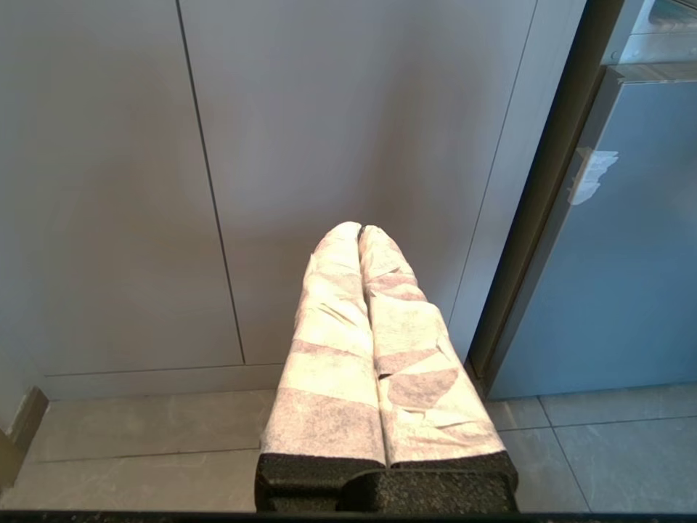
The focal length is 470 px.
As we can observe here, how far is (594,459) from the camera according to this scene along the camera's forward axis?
3.559 ft

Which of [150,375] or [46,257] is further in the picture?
[150,375]

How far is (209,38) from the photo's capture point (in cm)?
60.4

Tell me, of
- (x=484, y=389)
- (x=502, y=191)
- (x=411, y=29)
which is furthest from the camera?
(x=484, y=389)

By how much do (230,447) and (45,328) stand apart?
1.511 ft

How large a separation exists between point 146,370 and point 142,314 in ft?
0.63

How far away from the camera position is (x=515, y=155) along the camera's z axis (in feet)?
2.62

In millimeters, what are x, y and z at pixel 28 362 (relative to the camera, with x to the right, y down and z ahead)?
(-685, 215, 972)

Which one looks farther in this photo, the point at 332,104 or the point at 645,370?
the point at 645,370

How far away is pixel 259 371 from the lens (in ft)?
3.64

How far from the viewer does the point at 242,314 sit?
967 millimetres

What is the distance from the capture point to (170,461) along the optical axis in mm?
1010

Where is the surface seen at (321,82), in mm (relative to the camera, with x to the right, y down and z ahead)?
(-40, -250, 667)

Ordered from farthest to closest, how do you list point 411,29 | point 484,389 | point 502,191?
1. point 484,389
2. point 502,191
3. point 411,29

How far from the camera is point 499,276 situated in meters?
1.01

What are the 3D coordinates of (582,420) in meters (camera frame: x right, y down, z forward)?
(0.543, 0.372, 1.152)

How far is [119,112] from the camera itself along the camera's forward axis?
0.65 m

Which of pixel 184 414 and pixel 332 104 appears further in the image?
pixel 184 414

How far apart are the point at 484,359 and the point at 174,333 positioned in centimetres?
69.7

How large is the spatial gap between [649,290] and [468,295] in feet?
1.08

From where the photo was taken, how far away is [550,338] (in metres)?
1.01

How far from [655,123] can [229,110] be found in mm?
595

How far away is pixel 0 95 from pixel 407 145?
575mm
